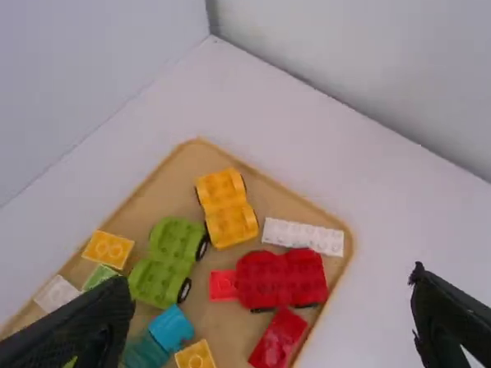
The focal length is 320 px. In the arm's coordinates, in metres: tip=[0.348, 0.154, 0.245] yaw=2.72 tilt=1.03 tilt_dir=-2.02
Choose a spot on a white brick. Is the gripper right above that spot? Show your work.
White brick: pixel (303, 236)
Where the gripper would land: (261, 351)
Gap right in the picture ≈ 0.050 m
Gap up in the picture ≈ 0.121 m
Picture right, in the arm's axes = (cos(yaw), sin(yaw)) = (cos(2.72), sin(2.72)) = (-0.912, 0.409)
Picture up, in the arm's axes = (-sin(yaw), cos(yaw)) = (-0.409, -0.912)
Move = gap right · picture right + gap up · picture up = 0.050 · (-0.912, 0.409) + 0.121 · (-0.409, -0.912) = (-0.095, -0.090) m
New position = tip + move = (0.348, 0.154) + (-0.095, -0.090) = (0.253, 0.064) m
Length of the move = √((-0.095)² + (-0.090)²) = 0.131 m
Lined up (within 0.02 m)? 0.131 ≥ 0.02, so no
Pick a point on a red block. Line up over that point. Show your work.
Red block: pixel (278, 338)
Where the gripper would land: (261, 351)
Gap right in the picture ≈ 0.018 m
Gap up in the picture ≈ 0.012 m
Picture right, in the arm's axes = (cos(yaw), sin(yaw)) = (cos(2.72), sin(2.72)) = (-0.912, 0.409)
Picture up, in the arm's axes = (-sin(yaw), cos(yaw)) = (-0.409, -0.912)
Move = gap right · picture right + gap up · picture up = 0.018 · (-0.912, 0.409) + 0.012 · (-0.409, -0.912) = (-0.021, -0.004) m
New position = tip + move = (0.348, 0.154) + (-0.021, -0.004) = (0.327, 0.150) m
Length of the move = √((-0.021)² + (-0.004)²) = 0.021 m
Lined up before moving (within 0.02 m)? 0.021 ≥ 0.02, so no
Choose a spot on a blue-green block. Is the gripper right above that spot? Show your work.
Blue-green block: pixel (171, 328)
Where the gripper would land: (261, 351)
Gap right in the picture ≈ -0.088 m
Gap up in the picture ≈ 0.020 m
Picture right, in the arm's axes = (cos(yaw), sin(yaw)) = (cos(2.72), sin(2.72)) = (-0.912, 0.409)
Picture up, in the arm's axes = (-sin(yaw), cos(yaw)) = (-0.409, -0.912)
Move = gap right · picture right + gap up · picture up = -0.088 · (-0.912, 0.409) + 0.020 · (-0.409, -0.912) = (0.072, -0.054) m
New position = tip + move = (0.348, 0.154) + (0.072, -0.054) = (0.420, 0.100) m
Length of the move = √(0.072² + (-0.054)²) = 0.090 m
Lined up (within 0.02 m)? 0.090 ≥ 0.02, so no
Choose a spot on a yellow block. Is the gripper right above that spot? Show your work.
Yellow block: pixel (107, 248)
Where the gripper would land: (261, 351)
Gap right in the picture ≈ -0.170 m
Gap up in the picture ≈ 0.099 m
Picture right, in the arm's axes = (cos(yaw), sin(yaw)) = (cos(2.72), sin(2.72)) = (-0.912, 0.409)
Picture up, in the arm's axes = (-sin(yaw), cos(yaw)) = (-0.409, -0.912)
Move = gap right · picture right + gap up · picture up = -0.170 · (-0.912, 0.409) + 0.099 · (-0.409, -0.912) = (0.115, -0.160) m
New position = tip + move = (0.348, 0.154) + (0.115, -0.160) = (0.463, -0.006) m
Length of the move = √(0.115² + (-0.160)²) = 0.197 m
Lined up (within 0.02 m)? 0.197 ≥ 0.02, so no
